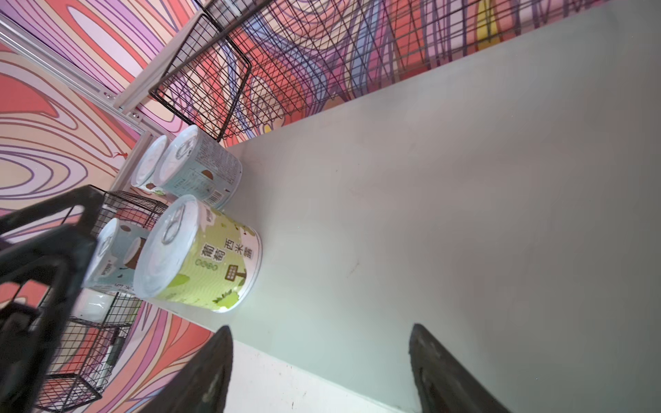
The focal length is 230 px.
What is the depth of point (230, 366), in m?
0.091
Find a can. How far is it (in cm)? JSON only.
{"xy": [200, 258], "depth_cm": 15.7}
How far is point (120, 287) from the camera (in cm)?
26.0
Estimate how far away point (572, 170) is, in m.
0.106
